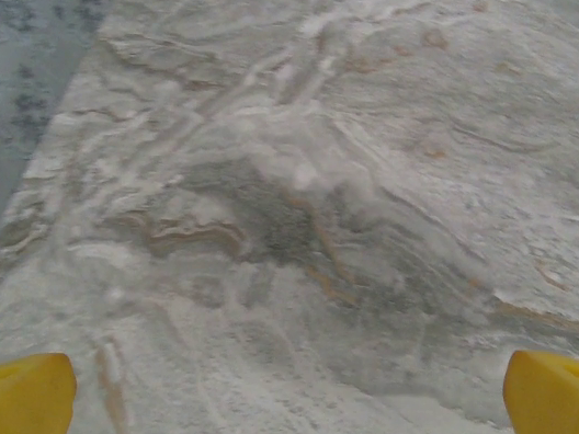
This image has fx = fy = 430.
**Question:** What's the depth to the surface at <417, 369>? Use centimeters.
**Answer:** approximately 17.8 centimeters

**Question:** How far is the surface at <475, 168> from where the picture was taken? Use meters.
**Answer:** approximately 0.208 meters

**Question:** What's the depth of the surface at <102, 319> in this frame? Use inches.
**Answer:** approximately 8.6 inches

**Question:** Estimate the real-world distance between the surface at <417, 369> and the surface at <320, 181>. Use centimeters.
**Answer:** approximately 10.0 centimeters

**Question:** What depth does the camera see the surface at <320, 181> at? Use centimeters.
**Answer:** approximately 22.3 centimeters

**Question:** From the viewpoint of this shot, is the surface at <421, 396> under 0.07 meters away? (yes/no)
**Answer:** no

